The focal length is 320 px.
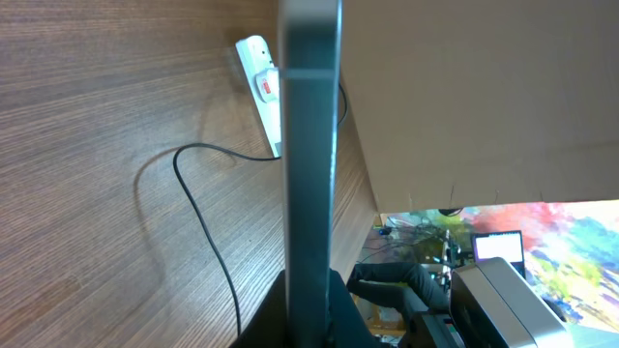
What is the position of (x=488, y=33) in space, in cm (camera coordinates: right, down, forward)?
(39.2, -31.1, 68.0)

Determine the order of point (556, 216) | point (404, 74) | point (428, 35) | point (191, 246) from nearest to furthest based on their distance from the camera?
point (191, 246), point (428, 35), point (404, 74), point (556, 216)

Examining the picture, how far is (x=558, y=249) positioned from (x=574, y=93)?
7.283 ft

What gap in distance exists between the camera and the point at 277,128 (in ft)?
1.775

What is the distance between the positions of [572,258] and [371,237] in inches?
58.19

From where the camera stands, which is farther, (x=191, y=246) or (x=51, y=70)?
(x=191, y=246)

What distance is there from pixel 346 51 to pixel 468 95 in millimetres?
322

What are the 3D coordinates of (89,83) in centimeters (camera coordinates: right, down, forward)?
(-21.5, -8.9, 30.3)

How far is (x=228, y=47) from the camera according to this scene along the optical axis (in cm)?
48.2

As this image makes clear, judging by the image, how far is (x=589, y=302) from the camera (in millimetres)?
2384

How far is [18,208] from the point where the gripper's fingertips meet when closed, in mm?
278

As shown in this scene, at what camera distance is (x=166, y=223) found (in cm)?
36.0

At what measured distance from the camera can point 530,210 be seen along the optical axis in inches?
90.16

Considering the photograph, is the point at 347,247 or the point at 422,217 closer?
the point at 347,247

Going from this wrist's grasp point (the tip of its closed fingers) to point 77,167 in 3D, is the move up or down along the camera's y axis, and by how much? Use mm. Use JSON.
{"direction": "up", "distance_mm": 40}

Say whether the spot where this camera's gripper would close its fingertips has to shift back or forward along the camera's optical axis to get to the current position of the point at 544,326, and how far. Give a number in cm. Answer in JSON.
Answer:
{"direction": "forward", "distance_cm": 1.8}

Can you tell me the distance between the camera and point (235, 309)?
1.441ft

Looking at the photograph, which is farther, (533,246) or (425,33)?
(533,246)

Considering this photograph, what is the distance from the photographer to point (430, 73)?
0.764m

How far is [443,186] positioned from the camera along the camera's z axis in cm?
89.4

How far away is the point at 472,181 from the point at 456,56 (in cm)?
33.7

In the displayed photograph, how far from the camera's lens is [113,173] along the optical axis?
31.5 cm

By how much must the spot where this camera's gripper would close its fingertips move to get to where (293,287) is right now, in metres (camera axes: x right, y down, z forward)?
(-0.002, -0.011, -0.032)

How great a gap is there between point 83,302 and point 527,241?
282.8cm

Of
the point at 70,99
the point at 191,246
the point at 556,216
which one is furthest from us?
the point at 556,216

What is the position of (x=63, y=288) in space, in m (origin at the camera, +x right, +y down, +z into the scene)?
(-0.213, 0.098, 0.268)

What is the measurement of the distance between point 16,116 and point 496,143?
885 mm
